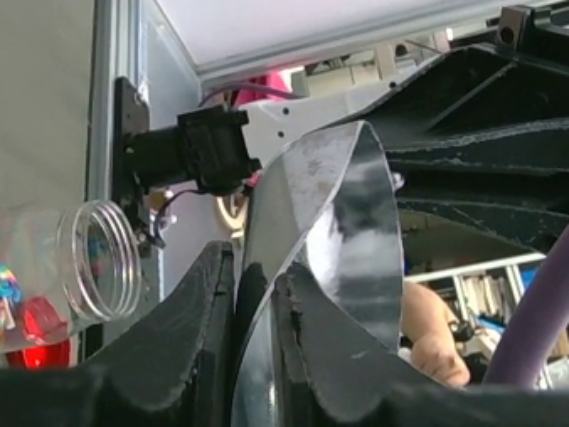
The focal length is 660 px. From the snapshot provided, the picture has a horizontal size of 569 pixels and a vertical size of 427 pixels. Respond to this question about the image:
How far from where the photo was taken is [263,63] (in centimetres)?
103.5

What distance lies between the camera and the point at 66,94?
59.8 centimetres

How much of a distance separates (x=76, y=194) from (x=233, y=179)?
149 millimetres

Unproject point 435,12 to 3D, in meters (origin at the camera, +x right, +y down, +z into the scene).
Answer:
(0.225, -0.302, 0.981)

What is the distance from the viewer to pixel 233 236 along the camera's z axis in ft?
3.31

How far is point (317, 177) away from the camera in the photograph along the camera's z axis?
0.477ft

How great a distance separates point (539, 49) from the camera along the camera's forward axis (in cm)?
23.7

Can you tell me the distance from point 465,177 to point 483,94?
0.102 feet

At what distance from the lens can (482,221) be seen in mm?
218

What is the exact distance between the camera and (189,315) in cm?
9.9

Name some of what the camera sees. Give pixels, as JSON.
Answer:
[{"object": "clear jar", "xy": [19, 288]}, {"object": "red lid", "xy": [44, 355]}]

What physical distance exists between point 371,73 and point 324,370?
1035mm

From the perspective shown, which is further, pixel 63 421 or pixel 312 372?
pixel 312 372

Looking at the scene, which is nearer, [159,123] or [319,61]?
[159,123]

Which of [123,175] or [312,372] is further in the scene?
[123,175]

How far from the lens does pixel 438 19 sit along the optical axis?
38.50 inches

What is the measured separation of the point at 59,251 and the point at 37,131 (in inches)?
10.00

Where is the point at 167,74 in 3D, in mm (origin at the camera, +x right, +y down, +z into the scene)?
(-160, -190, 882)
